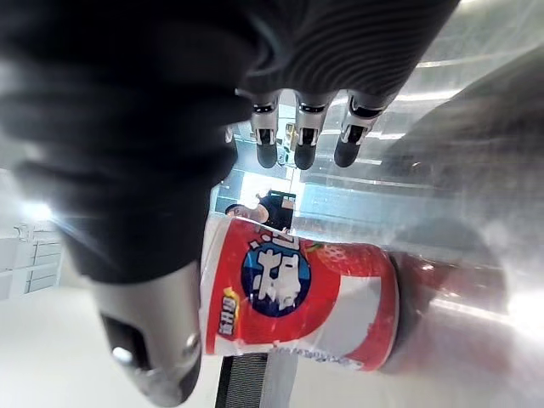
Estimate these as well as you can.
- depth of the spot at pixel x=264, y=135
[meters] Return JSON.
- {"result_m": 0.164}
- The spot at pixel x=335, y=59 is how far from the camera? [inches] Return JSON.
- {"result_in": 2.8}
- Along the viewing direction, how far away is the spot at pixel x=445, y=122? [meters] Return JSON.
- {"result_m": 0.117}
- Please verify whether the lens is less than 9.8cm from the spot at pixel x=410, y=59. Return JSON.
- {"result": true}
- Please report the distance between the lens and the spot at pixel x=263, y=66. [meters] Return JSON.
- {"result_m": 0.064}
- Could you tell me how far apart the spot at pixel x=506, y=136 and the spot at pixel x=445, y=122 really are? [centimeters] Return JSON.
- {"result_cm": 3.7}
